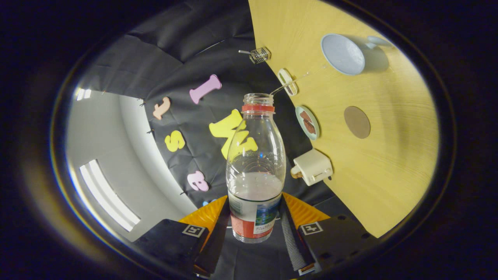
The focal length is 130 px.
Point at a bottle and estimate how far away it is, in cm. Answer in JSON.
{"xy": [256, 152], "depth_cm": 9.7}
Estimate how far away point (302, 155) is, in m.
0.682
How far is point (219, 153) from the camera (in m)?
1.039
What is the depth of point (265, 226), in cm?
10.6
